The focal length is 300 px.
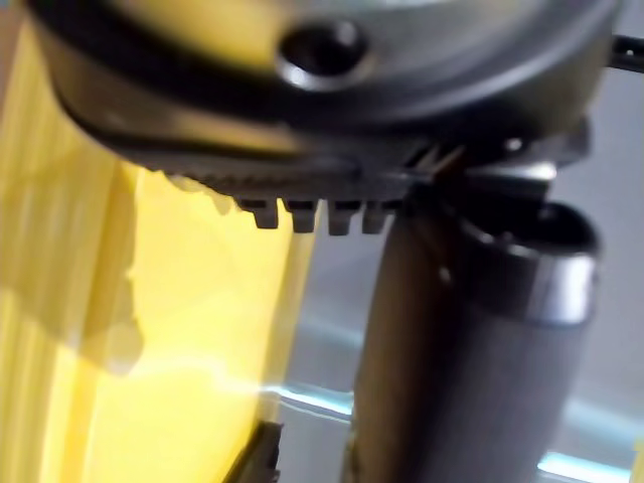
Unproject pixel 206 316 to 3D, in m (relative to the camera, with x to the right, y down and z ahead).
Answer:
(-0.091, 0.042, 0.210)

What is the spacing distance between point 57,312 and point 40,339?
13 millimetres

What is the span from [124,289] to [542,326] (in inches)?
5.66

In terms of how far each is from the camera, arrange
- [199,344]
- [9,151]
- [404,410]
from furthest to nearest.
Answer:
[199,344], [9,151], [404,410]

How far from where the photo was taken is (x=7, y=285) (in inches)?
4.01

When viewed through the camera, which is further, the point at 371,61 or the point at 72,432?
the point at 72,432

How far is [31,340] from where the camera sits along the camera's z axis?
0.105 meters

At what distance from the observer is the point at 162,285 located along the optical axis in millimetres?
152

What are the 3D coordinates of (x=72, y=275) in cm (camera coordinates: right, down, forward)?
(-9.1, 0.6, 10.3)

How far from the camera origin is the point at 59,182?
9.7cm

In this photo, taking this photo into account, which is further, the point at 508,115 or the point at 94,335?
the point at 94,335

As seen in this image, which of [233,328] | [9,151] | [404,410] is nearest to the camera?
[404,410]

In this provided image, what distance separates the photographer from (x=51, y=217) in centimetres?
9.8

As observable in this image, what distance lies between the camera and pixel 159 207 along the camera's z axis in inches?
5.35

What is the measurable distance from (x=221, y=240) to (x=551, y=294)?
197 mm

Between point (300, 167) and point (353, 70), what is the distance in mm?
18

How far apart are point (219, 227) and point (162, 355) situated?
0.084m

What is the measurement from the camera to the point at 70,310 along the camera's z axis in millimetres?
105

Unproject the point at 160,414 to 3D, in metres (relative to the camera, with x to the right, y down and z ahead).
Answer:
(-0.104, 0.093, 0.176)

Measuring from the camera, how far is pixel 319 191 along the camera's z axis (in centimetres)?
6.9

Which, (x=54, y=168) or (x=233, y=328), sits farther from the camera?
(x=233, y=328)

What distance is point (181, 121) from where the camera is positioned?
0.044m

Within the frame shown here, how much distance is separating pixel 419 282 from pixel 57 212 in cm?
11.7
